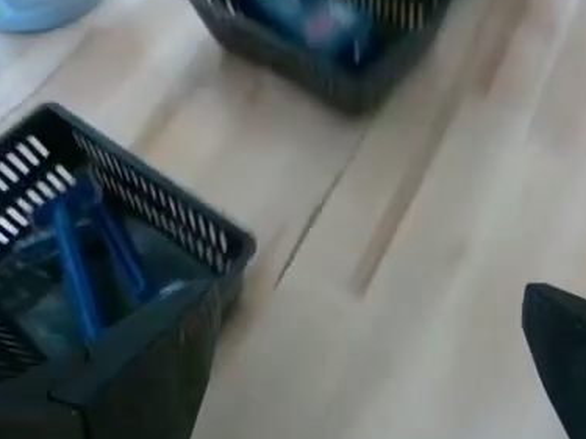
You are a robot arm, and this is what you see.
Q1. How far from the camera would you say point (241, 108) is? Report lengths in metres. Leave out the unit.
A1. 0.333

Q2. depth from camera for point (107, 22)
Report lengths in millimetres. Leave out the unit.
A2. 395

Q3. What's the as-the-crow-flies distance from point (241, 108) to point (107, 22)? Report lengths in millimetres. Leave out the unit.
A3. 148

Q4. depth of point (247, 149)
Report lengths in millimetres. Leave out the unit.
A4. 315

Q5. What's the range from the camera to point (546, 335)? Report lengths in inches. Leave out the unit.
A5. 3.7

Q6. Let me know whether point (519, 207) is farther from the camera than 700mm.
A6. no

